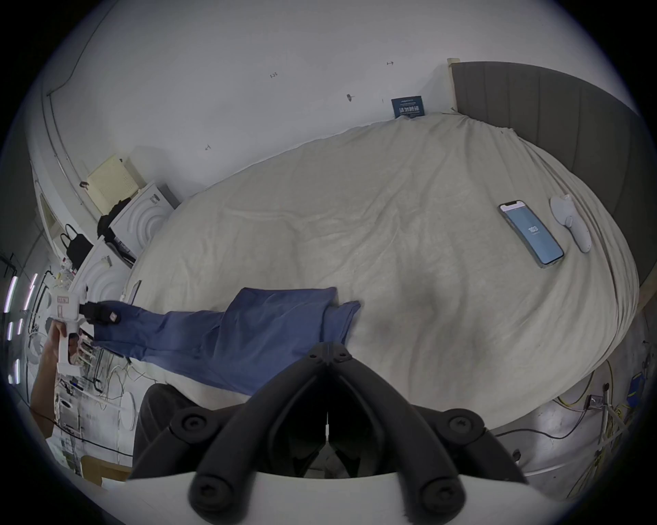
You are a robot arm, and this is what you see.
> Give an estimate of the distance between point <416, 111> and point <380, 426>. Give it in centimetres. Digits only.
125.4
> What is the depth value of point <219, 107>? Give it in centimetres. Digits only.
80.9
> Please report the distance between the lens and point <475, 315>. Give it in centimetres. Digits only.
18.5
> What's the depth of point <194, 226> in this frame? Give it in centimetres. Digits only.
67.7
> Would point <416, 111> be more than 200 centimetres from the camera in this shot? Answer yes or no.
no
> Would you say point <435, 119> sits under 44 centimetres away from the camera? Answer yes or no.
no
